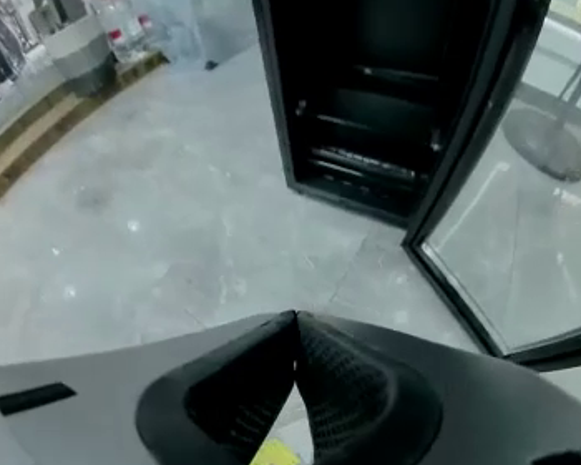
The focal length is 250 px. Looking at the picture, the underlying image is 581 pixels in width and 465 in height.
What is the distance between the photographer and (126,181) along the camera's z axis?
0.855 meters

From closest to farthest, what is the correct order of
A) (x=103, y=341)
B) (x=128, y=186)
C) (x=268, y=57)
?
(x=268, y=57), (x=103, y=341), (x=128, y=186)

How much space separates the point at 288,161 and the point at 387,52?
0.387 m

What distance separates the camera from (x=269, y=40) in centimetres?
35.9

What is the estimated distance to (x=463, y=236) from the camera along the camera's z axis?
1.927ft

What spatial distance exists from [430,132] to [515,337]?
53.2 cm

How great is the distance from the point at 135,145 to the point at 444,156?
45.23 inches

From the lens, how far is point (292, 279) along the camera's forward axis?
61.3cm

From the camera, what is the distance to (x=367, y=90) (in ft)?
1.707

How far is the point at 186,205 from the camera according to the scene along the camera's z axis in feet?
2.511

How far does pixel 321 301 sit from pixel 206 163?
60.7 cm

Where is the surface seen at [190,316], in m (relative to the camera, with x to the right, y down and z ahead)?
(-0.244, 0.209, 0.594)

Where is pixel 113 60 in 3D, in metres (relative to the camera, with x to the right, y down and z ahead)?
(-1.181, -1.071, 1.217)

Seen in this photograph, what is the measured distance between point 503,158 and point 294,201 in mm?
767

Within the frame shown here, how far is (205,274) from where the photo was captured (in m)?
0.644

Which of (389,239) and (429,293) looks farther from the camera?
(389,239)

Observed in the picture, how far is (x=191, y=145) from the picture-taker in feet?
2.991

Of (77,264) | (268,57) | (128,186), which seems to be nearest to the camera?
(268,57)

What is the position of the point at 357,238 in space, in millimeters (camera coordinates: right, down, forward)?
(174, 17, 642)

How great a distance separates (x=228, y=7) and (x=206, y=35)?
0.224 meters

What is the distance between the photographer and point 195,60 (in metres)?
1.261

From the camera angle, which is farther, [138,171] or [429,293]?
[138,171]

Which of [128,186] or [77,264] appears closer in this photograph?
[77,264]
